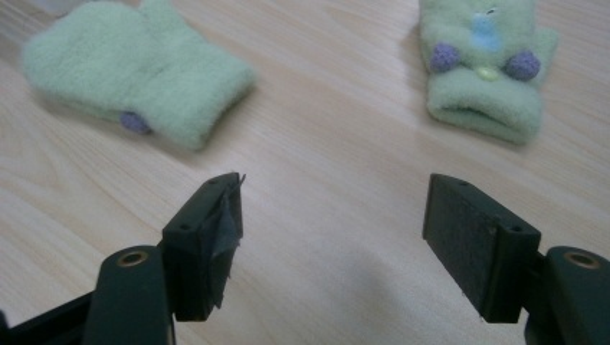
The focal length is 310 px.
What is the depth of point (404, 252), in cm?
13.3
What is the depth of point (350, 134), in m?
0.165
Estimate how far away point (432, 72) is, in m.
0.178
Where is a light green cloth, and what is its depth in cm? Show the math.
Location: (120, 61)
Edge pixels: (49, 29), (242, 96)
Span in pixels = sqrt((242 - 49)**2 + (96 - 29)**2) = 204 px
Physical span ~ 11.3 cm
Distance = focal length * physical span / span in pixels = 310 * 11.3 / 204 = 17.2 cm
